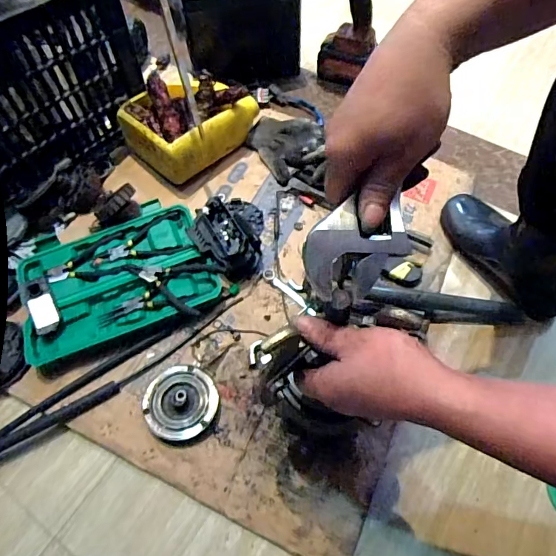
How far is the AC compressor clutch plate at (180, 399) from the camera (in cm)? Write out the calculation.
Edges: (180, 365), (180, 443)
True span ~ 10.8 cm
Span in pixels = 443 - 365 = 78 px
Focal length ~ 430 px
Distance from the camera = focal length * true span / span in pixels = 430 * 10.8 / 78 = 59.5 cm
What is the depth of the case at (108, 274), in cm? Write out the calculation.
Edges: (23, 352), (221, 277)
True span ~ 33.6 cm
Span in pixels = sqrt((221 - 23)**2 + (352 - 277)**2) = 212 px
Distance from the camera = focal length * true span / span in pixels = 430 * 33.6 / 212 = 68.2 cm
